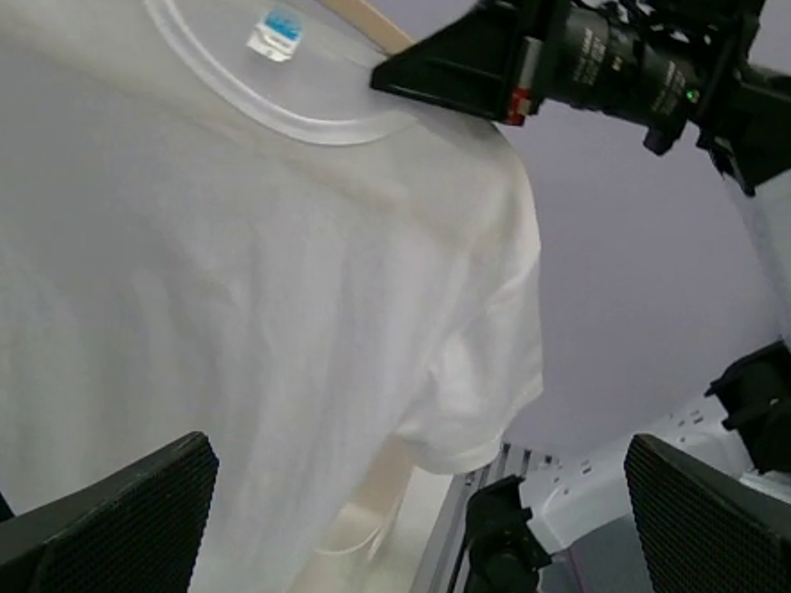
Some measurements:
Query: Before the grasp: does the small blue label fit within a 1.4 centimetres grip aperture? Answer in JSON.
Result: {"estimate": false}
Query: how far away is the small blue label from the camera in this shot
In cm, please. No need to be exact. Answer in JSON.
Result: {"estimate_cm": 40}
